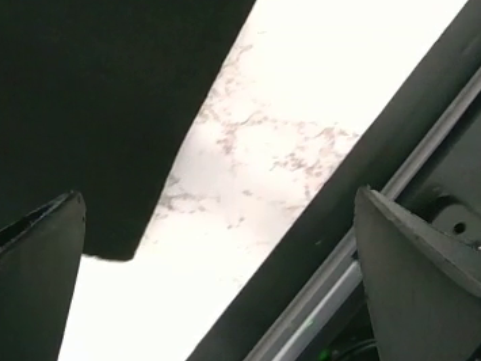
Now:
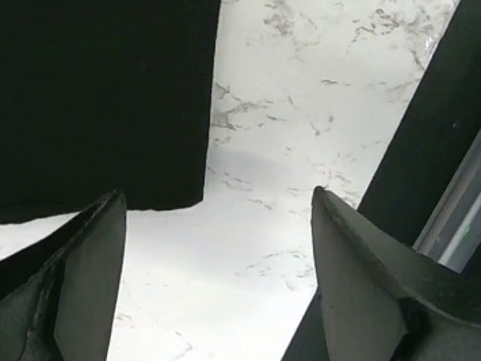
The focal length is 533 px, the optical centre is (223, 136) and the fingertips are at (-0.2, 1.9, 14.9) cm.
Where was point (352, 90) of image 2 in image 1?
[261, 202]
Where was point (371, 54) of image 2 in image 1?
[280, 182]
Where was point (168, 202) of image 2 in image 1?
[108, 253]
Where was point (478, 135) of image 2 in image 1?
[332, 252]
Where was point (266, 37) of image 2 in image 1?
[215, 152]
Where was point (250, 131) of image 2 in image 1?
[184, 214]
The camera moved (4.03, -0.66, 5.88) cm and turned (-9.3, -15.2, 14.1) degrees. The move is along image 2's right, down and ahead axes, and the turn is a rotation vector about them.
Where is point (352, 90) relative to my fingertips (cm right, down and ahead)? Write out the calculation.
In image 1: (261, 202)
Lens distortion: small
Corrected for the turn = (261, 202) rotated by (9.3, 15.2, -14.1) degrees = (413, 87)
Parallax in x = 413 - 352 = 61 px
Pixels from centre = 413 - 223 = 190 px
Depth = (focal length * move right - pixels from centre * move ahead) / parallax = (533 * 4.03 - 190 * 5.88) / 61 = (2147.99 - 1117.2) / 61 = 1030.79 / 61 = 16.9 cm
Right of the camera = (x - centre x) * depth / focal length = (352 - 223) * 16.9 / 533 = 4.1 cm
Down from the camera = (y - centre y) * depth / focal length = (90 - 136) * 16.9 / 533 = -1.5 cm
Offset = (right, down, depth) - fingertips = (4.1, -1.5, 16.9) - (-0.2, 1.9, 14.9) = (4.3, -3.4, 2.0) cm
Is that point where the fingertips would close? no
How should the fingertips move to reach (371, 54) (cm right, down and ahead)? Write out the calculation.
In image 1: (280, 182)
Lens distortion: small
Corrected for the turn = (280, 182) rotated by (9.3, 15.2, -14.1) degrees = (429, 61)
Parallax in x = 429 - 371 = 58 px
Pixels from centre = 429 - 223 = 206 px
Depth = (focal length * move right - pixels from centre * move ahead) / parallax = (533 * 4.03 - 206 * 5.88) / 58 = (2147.99 - 1211.28) / 58 = 936.71 / 58 = 16.2 cm
Right of the camera = (x - centre x) * depth / focal length = (371 - 223) * 16.2 / 533 = 4.5 cm
Down from the camera = (y - centre y) * depth / focal length = (54 - 136) * 16.2 / 533 = -2.5 cm
Offset = (right, down, depth) - fingertips = (4.5, -2.5, 16.2) - (-0.2, 1.9, 14.9) = (4.7, -4.4, 1.3) cm
Is that point where the fingertips would close? no
